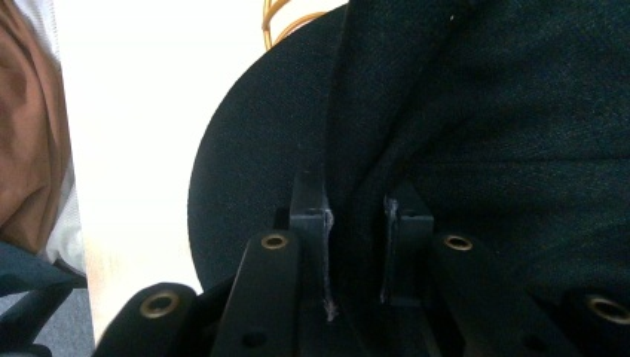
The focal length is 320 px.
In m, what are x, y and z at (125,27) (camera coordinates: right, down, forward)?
(-0.208, -0.165, 0.352)

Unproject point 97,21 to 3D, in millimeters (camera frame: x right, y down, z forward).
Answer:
(-236, -170, 349)

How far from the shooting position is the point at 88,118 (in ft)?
1.16

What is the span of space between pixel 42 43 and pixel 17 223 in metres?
0.21

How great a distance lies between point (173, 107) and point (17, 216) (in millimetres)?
221

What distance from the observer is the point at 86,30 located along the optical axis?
1.143ft

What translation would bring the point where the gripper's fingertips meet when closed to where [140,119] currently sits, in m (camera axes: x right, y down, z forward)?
(-0.204, -0.072, 0.248)

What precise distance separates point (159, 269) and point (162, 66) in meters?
0.23

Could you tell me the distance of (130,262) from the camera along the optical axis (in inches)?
14.48

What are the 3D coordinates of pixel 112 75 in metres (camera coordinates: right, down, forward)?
(-0.223, -0.114, 0.354)

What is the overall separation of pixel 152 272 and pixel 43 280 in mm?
220

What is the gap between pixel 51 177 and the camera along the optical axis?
38.4 cm

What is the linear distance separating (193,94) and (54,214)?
0.783 feet

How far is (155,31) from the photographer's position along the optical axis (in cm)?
35.6

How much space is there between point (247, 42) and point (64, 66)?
19.9 centimetres

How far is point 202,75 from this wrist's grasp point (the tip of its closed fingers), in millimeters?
312

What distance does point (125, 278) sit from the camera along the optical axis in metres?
0.37

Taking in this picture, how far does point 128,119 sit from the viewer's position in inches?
14.12

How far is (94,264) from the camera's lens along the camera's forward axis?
0.36 m

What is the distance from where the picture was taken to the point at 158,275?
37.4 centimetres

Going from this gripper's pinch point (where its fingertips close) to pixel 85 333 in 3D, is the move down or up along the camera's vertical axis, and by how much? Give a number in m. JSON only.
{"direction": "down", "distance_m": 0.440}
